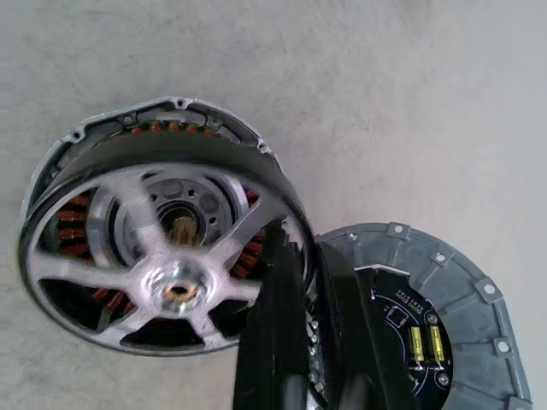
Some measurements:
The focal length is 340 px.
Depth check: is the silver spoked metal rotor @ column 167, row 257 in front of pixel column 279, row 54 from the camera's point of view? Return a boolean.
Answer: True
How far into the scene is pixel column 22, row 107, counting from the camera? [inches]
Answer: Around 5.0 in.
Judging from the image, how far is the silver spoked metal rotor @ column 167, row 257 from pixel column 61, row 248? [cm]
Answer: Around 3.0 cm.
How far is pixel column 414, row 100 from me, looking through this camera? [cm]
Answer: Around 21.2 cm.
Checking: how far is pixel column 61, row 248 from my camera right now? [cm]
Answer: Around 9.1 cm.
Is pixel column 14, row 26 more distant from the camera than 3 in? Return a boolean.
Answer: True
